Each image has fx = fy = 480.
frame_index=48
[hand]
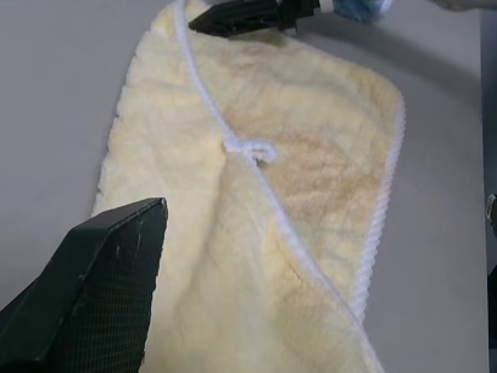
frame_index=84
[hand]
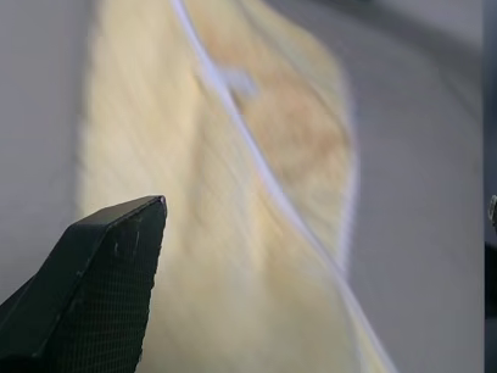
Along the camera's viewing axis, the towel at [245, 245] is 0.227 m out.
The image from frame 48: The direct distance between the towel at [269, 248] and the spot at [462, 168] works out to 0.186 m.
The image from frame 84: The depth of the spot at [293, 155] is 0.279 m.
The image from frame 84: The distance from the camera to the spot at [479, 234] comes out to 0.276 m.
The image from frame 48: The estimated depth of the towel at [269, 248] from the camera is 0.233 m.
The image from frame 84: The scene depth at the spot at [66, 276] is 0.068 m.
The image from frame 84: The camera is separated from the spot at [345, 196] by 0.274 m.
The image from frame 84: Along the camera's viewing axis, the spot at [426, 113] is 0.353 m out.
